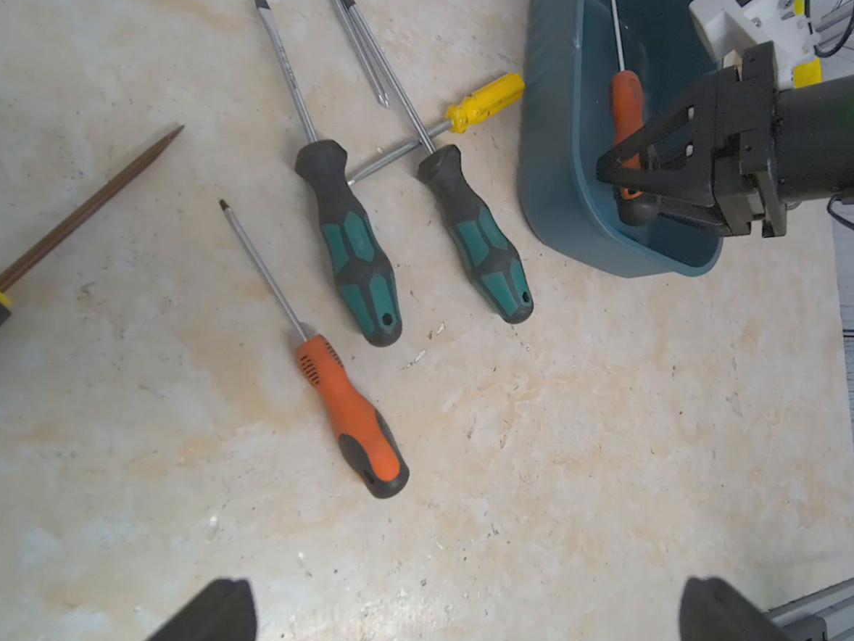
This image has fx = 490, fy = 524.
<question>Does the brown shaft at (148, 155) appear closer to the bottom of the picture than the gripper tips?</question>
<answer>No.</answer>
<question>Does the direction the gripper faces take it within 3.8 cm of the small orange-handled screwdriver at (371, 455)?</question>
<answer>No.</answer>
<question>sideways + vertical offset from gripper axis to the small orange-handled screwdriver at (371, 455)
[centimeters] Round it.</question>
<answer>Left by 4 cm and down by 7 cm.</answer>
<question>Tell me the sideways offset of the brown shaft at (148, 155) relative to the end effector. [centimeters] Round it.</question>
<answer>Left by 13 cm.</answer>
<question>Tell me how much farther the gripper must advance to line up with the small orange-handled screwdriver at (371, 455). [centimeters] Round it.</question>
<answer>12 cm.</answer>
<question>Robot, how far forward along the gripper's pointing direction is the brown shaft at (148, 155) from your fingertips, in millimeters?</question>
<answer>156 mm.</answer>
